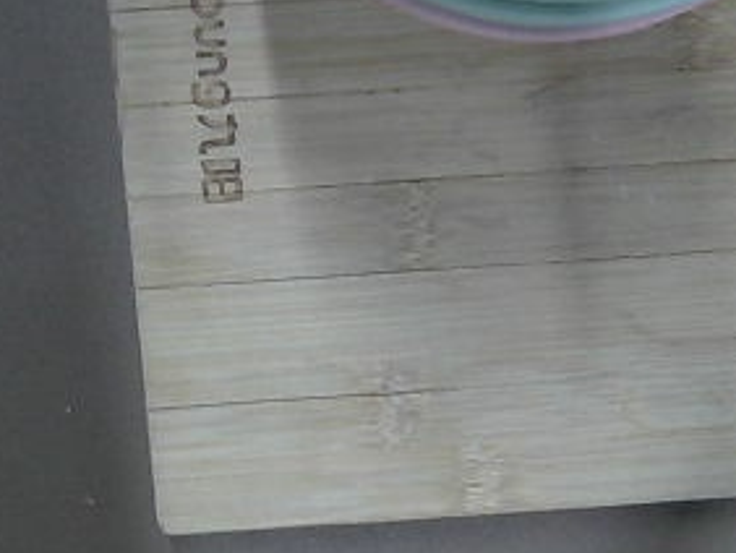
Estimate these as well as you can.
3D distance between the spot at pixel [69, 63] and the spot at pixel [687, 63]	15 centimeters
Distance (the spot at pixel [648, 507], the spot at pixel [277, 160])	14 centimeters
the spot at pixel [640, 473] depth value	31 centimeters
direct distance the spot at pixel [40, 11]–the spot at pixel [640, 473]	19 centimeters
